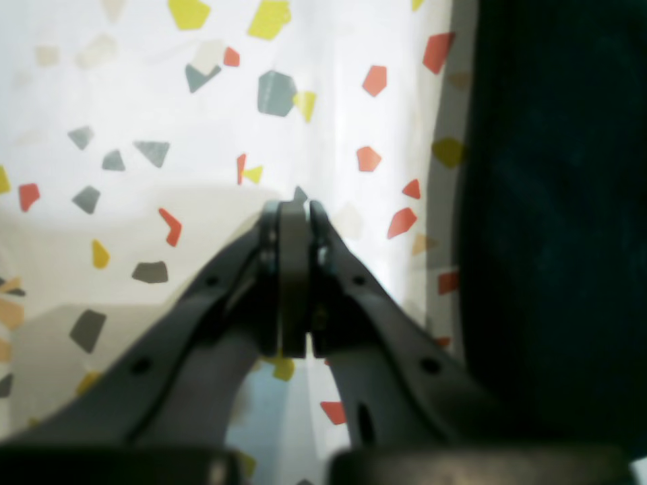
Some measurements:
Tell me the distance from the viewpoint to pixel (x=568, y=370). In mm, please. 129
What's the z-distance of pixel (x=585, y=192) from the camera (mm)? 126
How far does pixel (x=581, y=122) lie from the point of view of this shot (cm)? 12.4
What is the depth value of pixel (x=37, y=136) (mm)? 93
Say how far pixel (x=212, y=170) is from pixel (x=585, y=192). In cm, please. 11.8
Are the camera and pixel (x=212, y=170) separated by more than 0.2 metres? no
